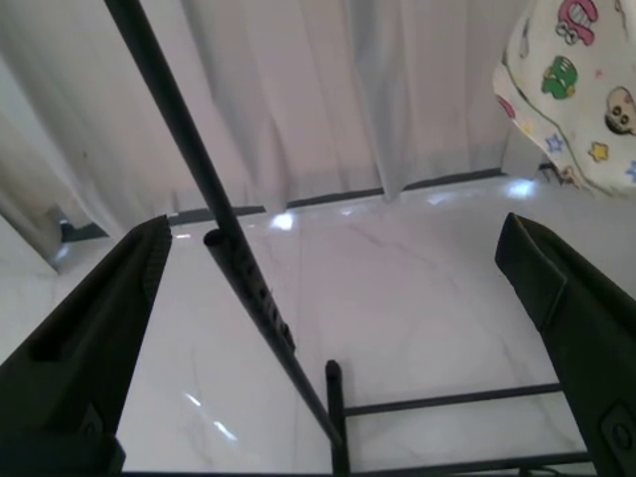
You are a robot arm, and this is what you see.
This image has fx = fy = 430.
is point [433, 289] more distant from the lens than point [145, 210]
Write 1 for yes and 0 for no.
0

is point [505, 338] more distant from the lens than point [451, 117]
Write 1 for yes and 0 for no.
0

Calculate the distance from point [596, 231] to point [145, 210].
1.42 m

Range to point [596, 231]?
1.22 m

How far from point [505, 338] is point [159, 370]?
0.93 m

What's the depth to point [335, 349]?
1.14 m

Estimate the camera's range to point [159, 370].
1.20 m

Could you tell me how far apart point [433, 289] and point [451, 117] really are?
0.52 m

